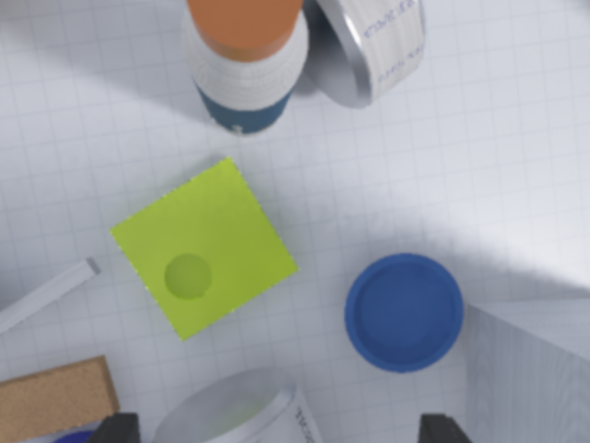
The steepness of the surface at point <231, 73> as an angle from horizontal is 73 deg.
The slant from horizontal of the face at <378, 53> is 44 deg.
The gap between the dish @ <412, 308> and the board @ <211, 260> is 28 mm.
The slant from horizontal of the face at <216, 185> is 0 deg.
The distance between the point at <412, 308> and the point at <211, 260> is 113 mm.
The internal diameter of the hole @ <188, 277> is 24 mm.
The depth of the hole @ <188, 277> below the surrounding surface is 6 mm.
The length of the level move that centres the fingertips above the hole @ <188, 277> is 47 mm.
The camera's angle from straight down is 6 deg.
